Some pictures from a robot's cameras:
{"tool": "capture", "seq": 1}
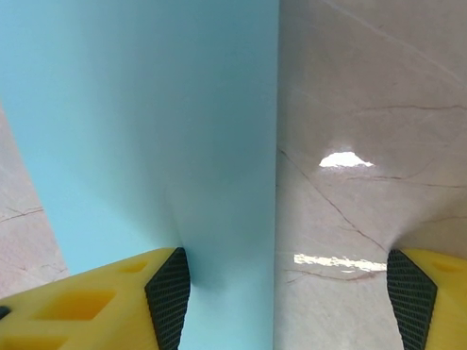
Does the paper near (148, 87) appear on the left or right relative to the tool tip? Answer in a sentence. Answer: Aligning the TCP with the paper near (148, 87) requires a shift to the left.
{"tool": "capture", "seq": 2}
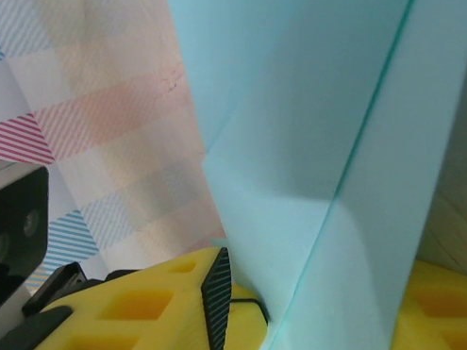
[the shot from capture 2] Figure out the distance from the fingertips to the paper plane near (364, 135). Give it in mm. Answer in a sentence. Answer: The distance separating the paper plane near (364, 135) from the fingertips is 40mm.
